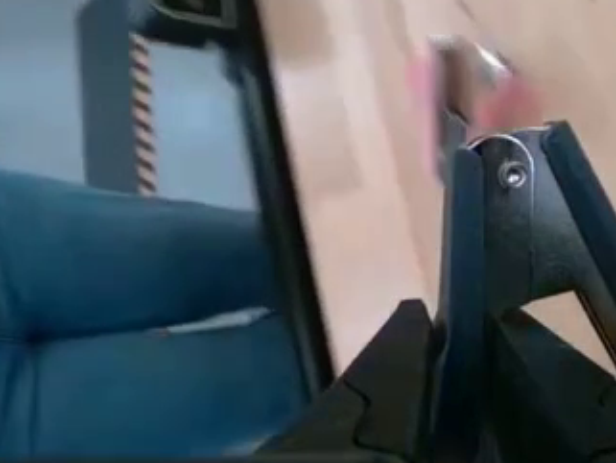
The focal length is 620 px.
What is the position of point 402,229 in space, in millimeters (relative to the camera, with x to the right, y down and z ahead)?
(42, -1, 273)

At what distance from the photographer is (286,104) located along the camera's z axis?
329 mm

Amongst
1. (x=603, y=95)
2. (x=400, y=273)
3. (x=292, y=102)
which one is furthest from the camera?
(x=292, y=102)

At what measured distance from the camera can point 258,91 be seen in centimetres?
33.9

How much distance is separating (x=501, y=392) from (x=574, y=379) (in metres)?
0.016

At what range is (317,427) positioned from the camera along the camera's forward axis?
0.064 metres

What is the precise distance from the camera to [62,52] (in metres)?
2.725

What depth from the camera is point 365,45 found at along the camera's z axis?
28.4cm

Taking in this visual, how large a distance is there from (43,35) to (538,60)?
2.974 metres

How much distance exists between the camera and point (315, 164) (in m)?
0.315

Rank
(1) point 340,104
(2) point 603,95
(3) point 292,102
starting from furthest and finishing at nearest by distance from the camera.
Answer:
1. (3) point 292,102
2. (1) point 340,104
3. (2) point 603,95

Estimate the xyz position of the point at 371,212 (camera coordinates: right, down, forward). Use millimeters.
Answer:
(30, -9, 287)

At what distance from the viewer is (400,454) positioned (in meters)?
0.058

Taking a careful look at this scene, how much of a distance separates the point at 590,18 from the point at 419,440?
0.610 feet

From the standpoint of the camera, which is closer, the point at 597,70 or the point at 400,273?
the point at 597,70

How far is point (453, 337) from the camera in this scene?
95 millimetres

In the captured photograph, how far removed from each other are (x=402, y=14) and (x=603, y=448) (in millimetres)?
241

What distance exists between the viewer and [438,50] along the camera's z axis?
0.241 m

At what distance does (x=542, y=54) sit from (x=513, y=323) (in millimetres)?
159

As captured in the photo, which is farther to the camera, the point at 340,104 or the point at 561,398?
the point at 340,104

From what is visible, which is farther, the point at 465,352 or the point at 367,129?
the point at 367,129

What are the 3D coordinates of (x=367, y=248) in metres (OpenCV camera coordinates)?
(0.028, 0.008, 0.289)

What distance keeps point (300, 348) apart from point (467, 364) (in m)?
0.234
